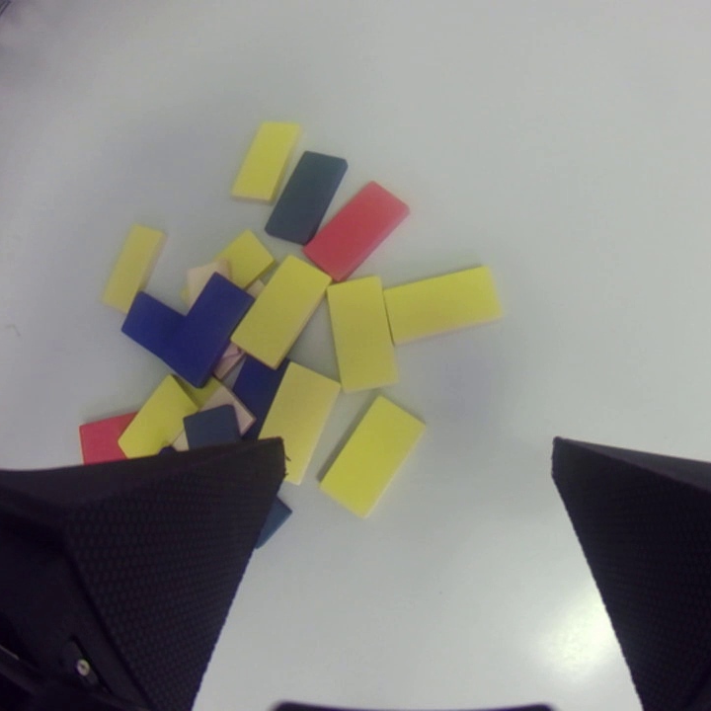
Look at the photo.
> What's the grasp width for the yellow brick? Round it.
2 cm
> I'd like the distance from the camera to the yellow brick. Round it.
16 cm
